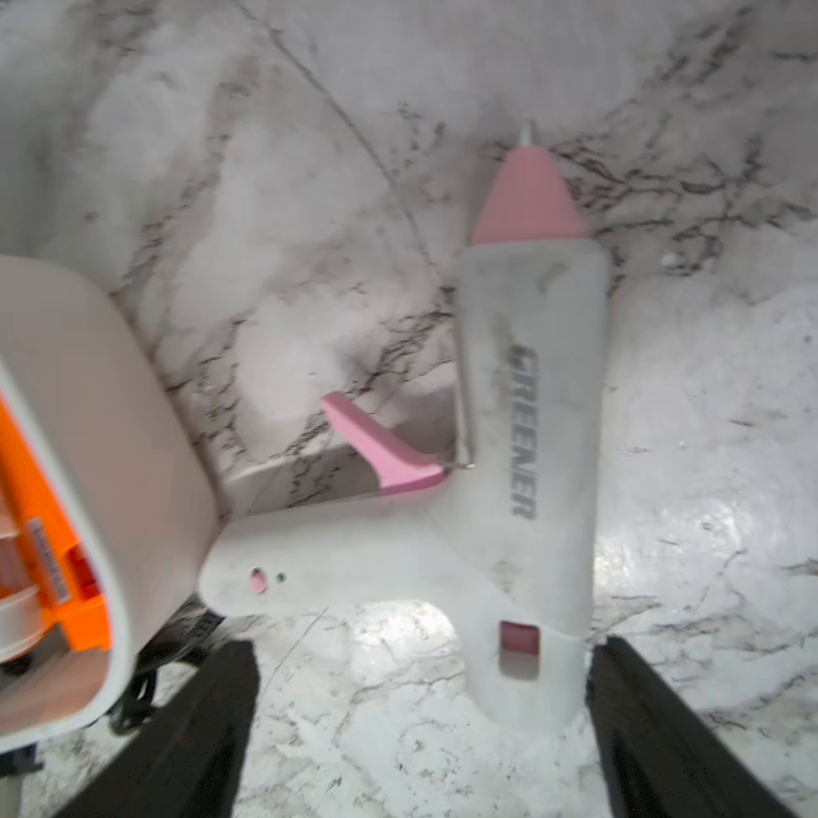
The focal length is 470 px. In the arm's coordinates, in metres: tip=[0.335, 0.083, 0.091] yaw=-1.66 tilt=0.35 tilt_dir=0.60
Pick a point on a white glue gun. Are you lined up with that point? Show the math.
White glue gun: pixel (475, 541)
Where the gripper would land: (462, 561)
Error right in the picture: about 0.003 m
Error up in the picture: about 0.006 m
Picture right, in the arm's axes = (cos(yaw), sin(yaw)) = (cos(-1.66), sin(-1.66)) = (-0.089, -0.996)
Picture up, in the arm's axes = (-sin(yaw), cos(yaw)) = (0.996, -0.089)
Move = error right * picture right + error up * picture up = 0.003 * (-0.089, -0.996) + 0.006 * (0.996, -0.089) = (0.006, -0.004) m
Target = tip + move = (0.335, 0.083) + (0.006, -0.004) = (0.341, 0.079) m
Distance to move = sqrt(0.006^2 + (-0.004)^2) = 0.007 m
Lined up (within 0.02 m)? 0.007 < 0.02, so yes
